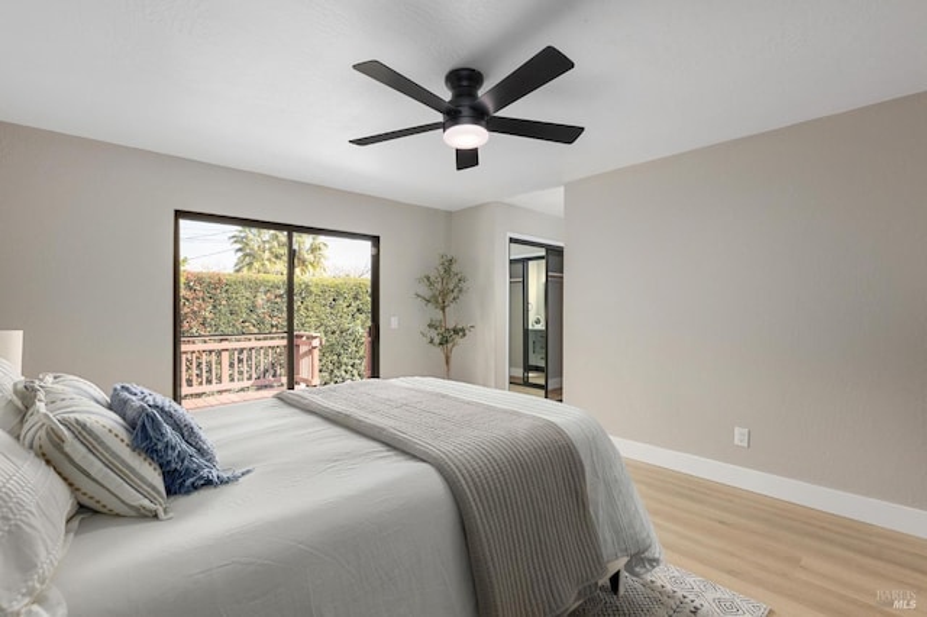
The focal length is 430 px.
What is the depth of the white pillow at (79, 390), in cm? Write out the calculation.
Edges: (39, 375), (109, 400)
True size ≈ 25.3 cm
Size in pixels = √((109 - 39)² + (400 - 375)²) = 74 px
Distance = focal length × true size / size in pixels = 430 × 25.3 / 74 = 147.0 cm
